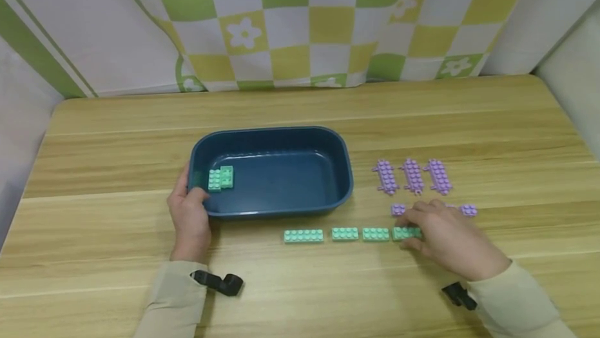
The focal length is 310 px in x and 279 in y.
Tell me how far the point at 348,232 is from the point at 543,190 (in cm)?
34.2

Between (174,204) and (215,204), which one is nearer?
(174,204)

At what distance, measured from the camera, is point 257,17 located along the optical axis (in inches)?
20.14

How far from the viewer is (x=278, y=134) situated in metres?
0.516

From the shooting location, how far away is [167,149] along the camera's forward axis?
0.565 metres

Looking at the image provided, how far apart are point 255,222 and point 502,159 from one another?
45.3 centimetres

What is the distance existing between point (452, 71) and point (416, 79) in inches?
2.78

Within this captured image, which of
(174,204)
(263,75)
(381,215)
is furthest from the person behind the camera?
(263,75)

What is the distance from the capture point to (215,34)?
51.5cm

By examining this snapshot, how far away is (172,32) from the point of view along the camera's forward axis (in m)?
0.514

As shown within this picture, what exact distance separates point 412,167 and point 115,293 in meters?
0.508

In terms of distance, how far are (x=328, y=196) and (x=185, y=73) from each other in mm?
388

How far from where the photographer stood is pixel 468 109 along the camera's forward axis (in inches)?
25.10

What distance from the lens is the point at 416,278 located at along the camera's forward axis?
45.2 centimetres

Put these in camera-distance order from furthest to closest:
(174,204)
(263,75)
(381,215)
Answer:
1. (263,75)
2. (381,215)
3. (174,204)

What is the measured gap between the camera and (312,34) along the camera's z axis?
1.797ft

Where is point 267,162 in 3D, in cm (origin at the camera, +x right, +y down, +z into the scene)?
(-5.6, -1.2, 53.7)

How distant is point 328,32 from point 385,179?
0.292 m

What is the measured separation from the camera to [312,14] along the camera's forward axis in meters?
0.517

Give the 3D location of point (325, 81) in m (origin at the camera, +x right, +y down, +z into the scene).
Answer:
(0.051, -0.193, 0.634)

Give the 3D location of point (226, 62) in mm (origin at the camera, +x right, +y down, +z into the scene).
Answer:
(-132, -211, 566)

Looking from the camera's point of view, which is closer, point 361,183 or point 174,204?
point 174,204
